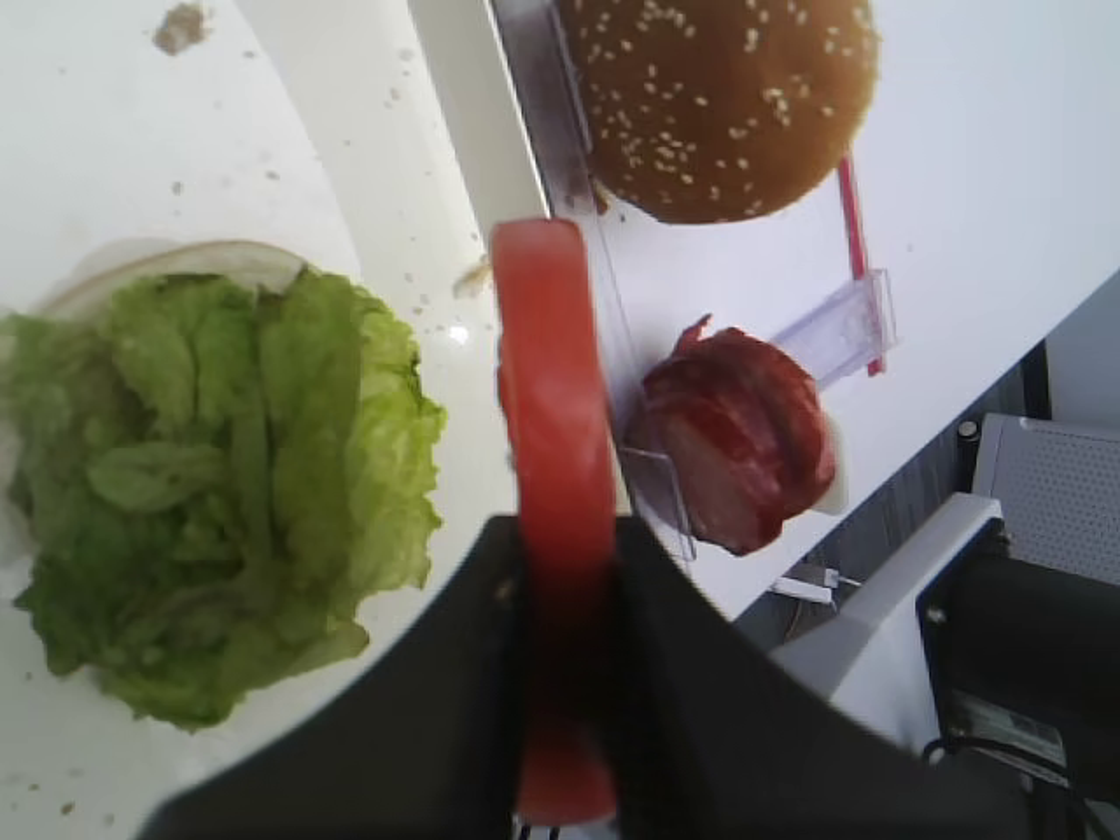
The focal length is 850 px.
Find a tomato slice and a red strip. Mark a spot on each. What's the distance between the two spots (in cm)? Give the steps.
Tomato slice: at (550, 375), depth ~ 10.6 cm
Red strip: at (849, 196), depth ~ 37.5 cm
Gap across the image ~ 14.9 cm
Depth gap = 37.5 - 10.6 = 26.9 cm
Straight-line distance = sqrt(gap across the image**2 + depth gap**2) = sqrt(14.9**2 + 26.9**2) = 30.8 cm
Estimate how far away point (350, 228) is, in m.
0.228
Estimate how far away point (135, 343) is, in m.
0.173
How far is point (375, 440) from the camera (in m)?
0.207
